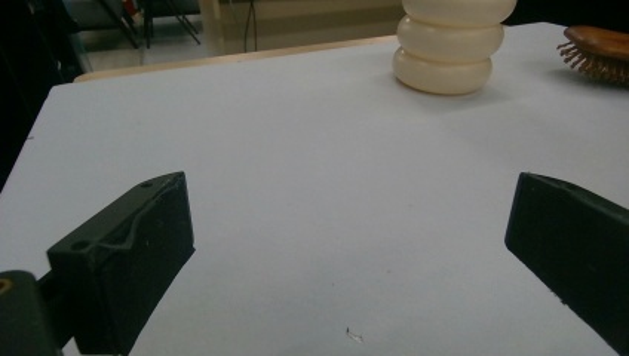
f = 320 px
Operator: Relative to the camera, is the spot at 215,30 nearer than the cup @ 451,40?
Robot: no
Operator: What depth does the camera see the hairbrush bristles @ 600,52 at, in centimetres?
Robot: It's 33.4 cm away.
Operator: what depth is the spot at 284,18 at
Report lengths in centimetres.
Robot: Depth: 151.0 cm.
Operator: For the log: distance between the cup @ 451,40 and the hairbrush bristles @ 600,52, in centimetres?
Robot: Around 17.7 cm.
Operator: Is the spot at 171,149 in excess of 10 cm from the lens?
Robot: yes
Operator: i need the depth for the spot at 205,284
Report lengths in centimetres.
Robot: Somewhere near 15.0 cm.
